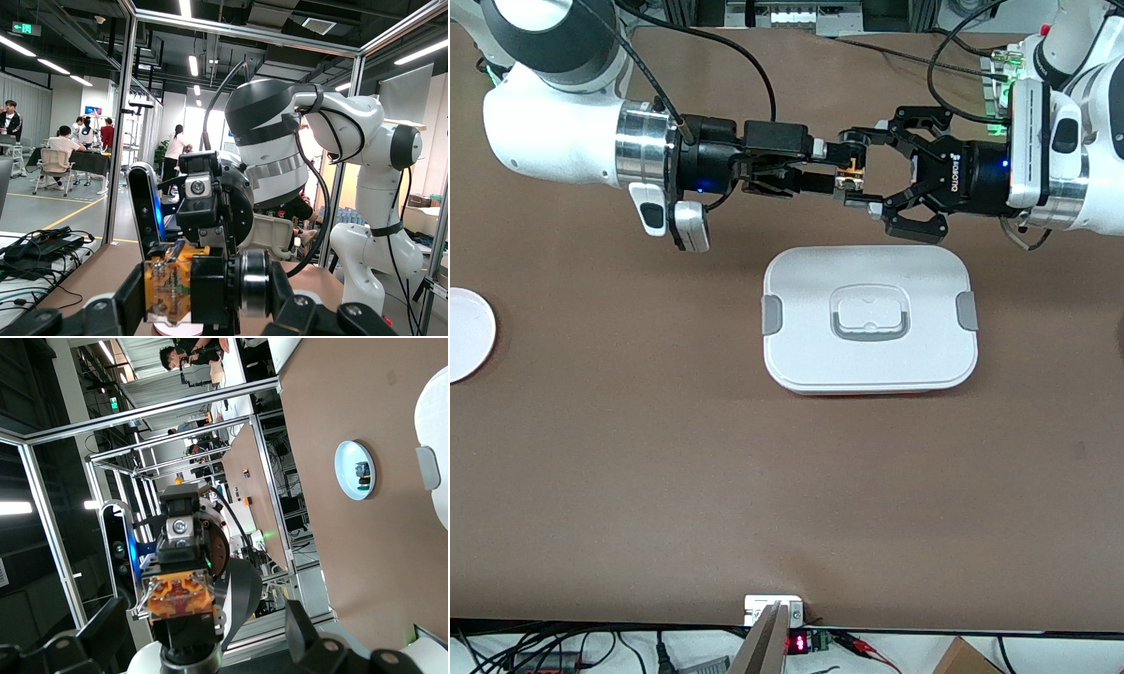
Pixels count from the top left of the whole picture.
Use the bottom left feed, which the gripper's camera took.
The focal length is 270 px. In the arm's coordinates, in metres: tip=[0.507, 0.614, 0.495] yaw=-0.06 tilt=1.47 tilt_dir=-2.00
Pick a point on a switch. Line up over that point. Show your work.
Switch: at (178, 593)
Going straight down, the gripper lands at: (207, 605)
Error right in the picture ≈ -0.012 m
Error up in the picture ≈ 0.015 m
Picture right, in the arm's axes = (cos(yaw), sin(yaw)) = (cos(-0.06), sin(-0.06)) = (0.998, -0.060)
Picture up, in the arm's axes = (-sin(yaw), cos(yaw)) = (0.060, 0.998)
Move = error right · picture right + error up · picture up = -0.012 · (0.998, -0.060) + 0.015 · (0.060, 0.998) = (-0.011, 0.016) m
Goal = tip + move = (0.507, 0.614) + (-0.011, 0.016) = (0.496, 0.630) m
Length of the move = √((-0.011)² + 0.016²) = 0.019 m
Lined up before moving (within 0.02 m)? 0.019 < 0.02, so yes
